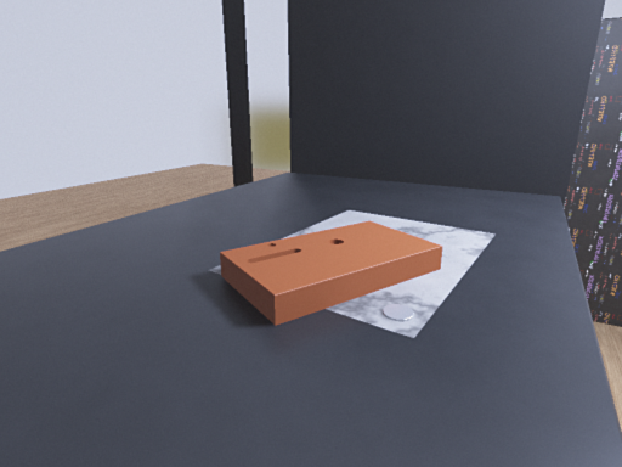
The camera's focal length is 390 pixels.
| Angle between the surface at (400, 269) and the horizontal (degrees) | 90 |
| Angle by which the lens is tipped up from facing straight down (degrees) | 72 |
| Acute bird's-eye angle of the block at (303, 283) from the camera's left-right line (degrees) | 34 |
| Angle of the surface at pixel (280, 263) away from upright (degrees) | 86 |
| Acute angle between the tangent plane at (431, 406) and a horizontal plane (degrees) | 0 |
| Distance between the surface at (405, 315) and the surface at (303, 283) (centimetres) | 8 |
